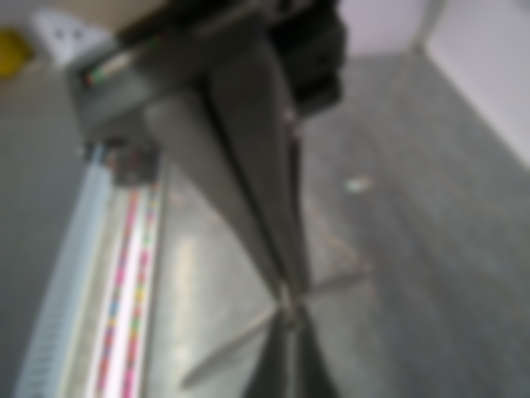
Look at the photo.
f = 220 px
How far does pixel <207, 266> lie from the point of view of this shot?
approx. 13.4 inches
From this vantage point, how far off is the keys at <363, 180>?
approx. 15.5 inches
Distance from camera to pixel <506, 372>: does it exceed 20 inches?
no
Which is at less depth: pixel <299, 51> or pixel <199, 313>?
pixel <299, 51>
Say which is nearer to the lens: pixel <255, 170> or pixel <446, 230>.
pixel <255, 170>
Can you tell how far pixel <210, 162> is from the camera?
approx. 3.0 inches
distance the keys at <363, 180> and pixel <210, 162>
approx. 14.9 inches
